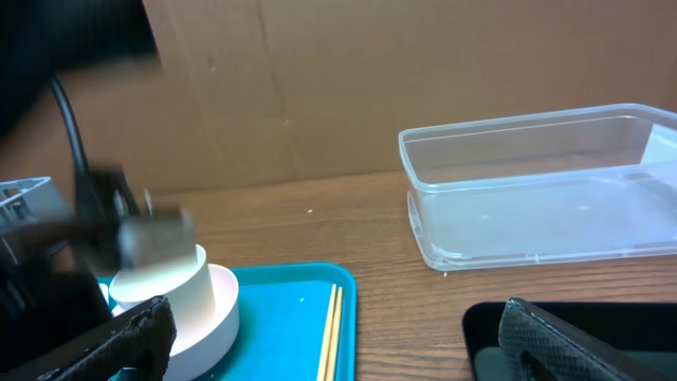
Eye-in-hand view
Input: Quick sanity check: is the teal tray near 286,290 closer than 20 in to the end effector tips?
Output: Yes.
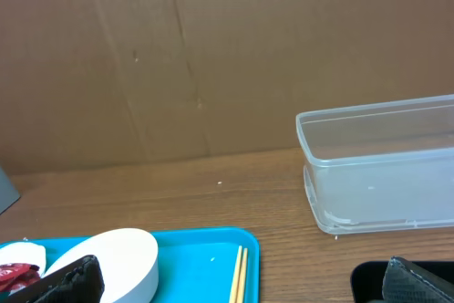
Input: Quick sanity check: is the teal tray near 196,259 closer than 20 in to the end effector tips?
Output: Yes.
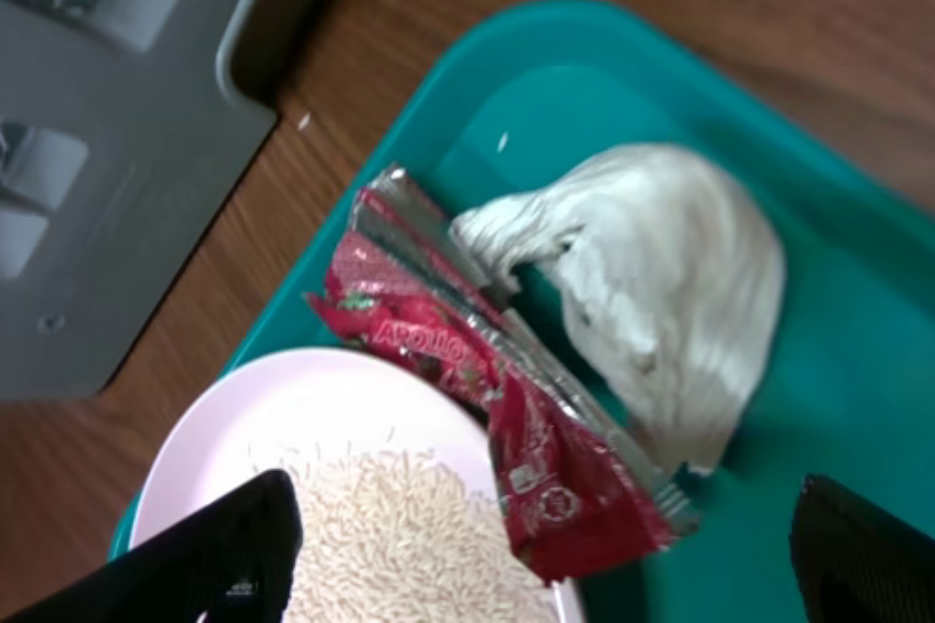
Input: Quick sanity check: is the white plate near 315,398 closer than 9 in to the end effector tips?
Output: Yes.
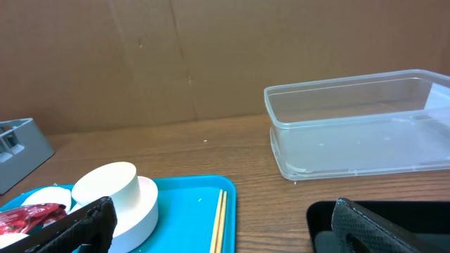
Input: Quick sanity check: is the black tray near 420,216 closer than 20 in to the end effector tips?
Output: Yes.
